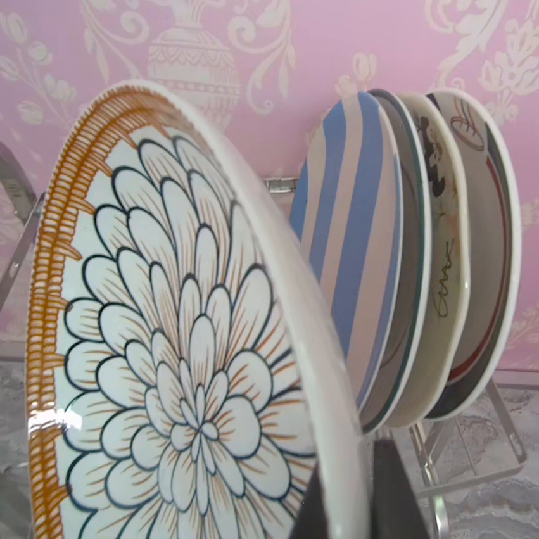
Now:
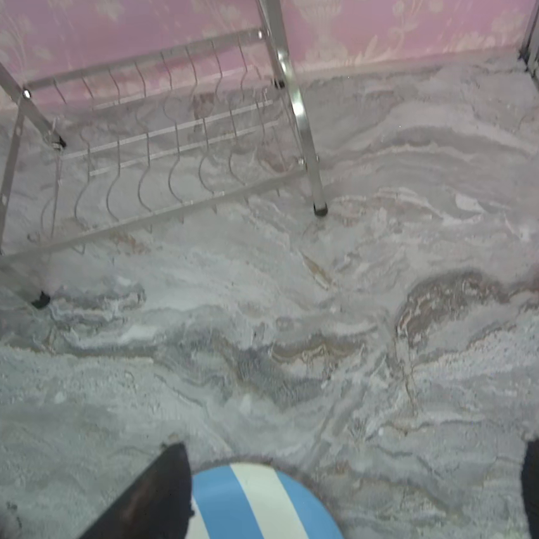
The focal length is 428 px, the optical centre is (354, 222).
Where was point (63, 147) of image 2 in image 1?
hidden
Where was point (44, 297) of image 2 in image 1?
out of view
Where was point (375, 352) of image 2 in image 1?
out of view
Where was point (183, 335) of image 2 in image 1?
out of view
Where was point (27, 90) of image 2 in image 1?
hidden
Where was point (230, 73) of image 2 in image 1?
hidden
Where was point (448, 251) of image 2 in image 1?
out of view
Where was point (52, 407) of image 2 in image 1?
out of view
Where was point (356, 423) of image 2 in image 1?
out of view
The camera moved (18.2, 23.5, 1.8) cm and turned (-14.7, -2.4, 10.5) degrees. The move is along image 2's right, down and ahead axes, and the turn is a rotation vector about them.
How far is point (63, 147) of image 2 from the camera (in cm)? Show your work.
Same point in image 1: hidden, so can't triangulate
Estimated depth ~ 58.1 cm
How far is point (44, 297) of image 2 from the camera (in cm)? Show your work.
Same point in image 1: out of view, so can't triangulate
Estimated depth ~ 44.9 cm
